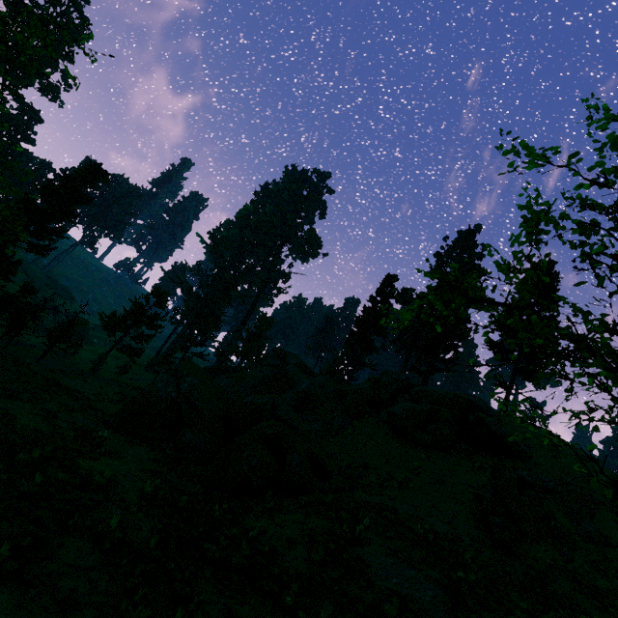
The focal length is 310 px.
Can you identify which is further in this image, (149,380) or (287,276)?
(287,276)

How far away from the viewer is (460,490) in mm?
15828

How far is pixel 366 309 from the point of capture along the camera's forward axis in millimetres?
39312

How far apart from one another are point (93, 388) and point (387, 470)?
2443 centimetres

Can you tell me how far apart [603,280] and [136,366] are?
223 feet

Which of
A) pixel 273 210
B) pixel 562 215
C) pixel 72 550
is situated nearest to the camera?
pixel 562 215

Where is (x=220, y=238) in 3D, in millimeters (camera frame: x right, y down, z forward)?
(-21284, -17097, 74438)

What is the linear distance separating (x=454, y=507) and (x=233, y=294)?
65.5m

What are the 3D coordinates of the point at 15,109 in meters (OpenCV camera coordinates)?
(-66.27, -45.09, 69.88)

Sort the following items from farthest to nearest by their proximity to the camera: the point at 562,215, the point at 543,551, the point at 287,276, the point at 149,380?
the point at 287,276
the point at 149,380
the point at 543,551
the point at 562,215

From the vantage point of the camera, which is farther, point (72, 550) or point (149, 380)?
point (149, 380)

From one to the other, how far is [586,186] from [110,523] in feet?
34.3

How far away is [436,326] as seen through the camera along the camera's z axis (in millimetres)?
5418

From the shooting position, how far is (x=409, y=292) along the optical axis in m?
57.8

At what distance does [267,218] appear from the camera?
65.1 m

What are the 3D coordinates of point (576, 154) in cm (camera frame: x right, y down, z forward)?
(287, -166, 330)

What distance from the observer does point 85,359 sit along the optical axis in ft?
159

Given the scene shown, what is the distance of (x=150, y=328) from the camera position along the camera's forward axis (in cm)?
3578

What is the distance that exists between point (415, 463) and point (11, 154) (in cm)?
10120

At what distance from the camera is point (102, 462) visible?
38.8 ft

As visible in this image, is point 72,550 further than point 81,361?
No

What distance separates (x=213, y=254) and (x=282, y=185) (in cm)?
2360

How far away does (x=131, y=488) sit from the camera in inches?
415
